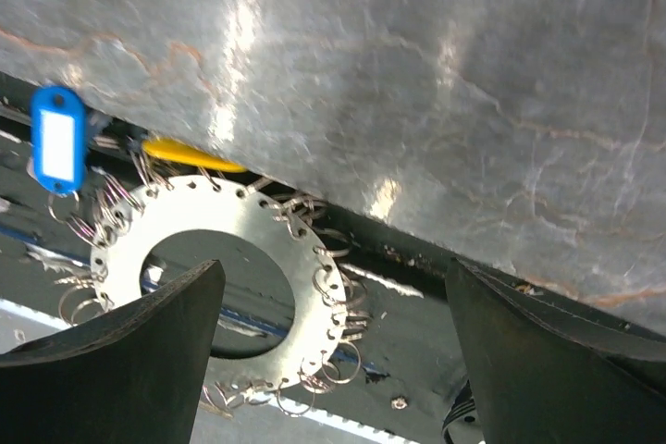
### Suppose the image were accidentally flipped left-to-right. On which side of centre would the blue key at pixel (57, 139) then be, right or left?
Right

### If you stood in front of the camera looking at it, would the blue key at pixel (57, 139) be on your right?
Yes

